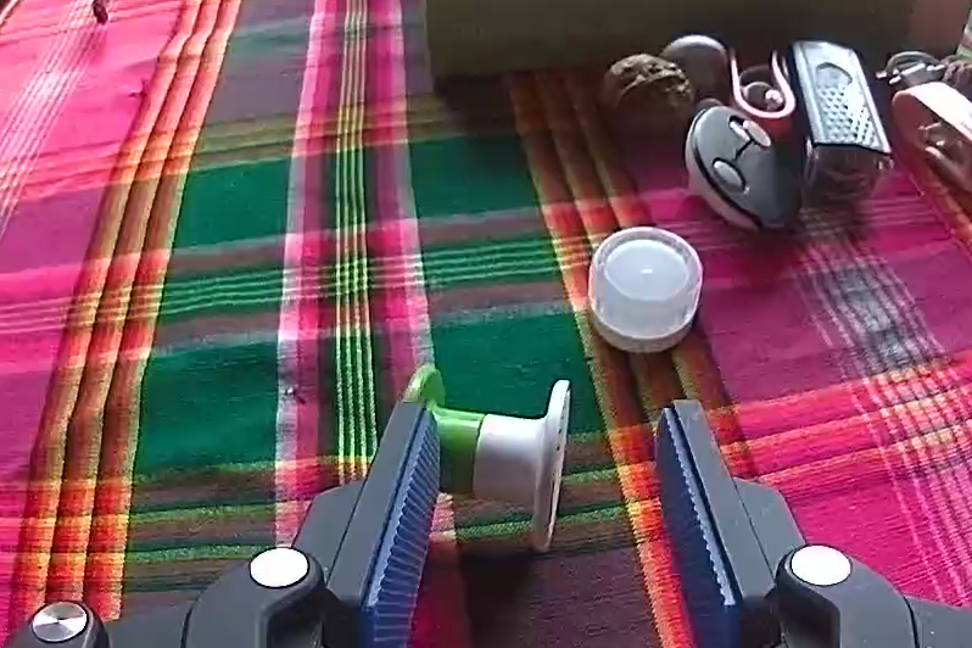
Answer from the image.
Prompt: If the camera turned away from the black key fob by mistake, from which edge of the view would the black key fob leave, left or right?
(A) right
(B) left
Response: A

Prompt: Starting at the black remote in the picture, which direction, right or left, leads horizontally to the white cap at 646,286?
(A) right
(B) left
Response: B

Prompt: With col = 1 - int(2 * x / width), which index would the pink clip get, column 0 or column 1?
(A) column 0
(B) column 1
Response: A

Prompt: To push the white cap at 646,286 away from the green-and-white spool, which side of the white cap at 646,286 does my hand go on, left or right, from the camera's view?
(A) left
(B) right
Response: A

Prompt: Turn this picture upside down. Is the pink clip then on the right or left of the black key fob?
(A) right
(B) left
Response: B

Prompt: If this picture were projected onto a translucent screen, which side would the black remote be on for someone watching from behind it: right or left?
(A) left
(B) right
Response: A

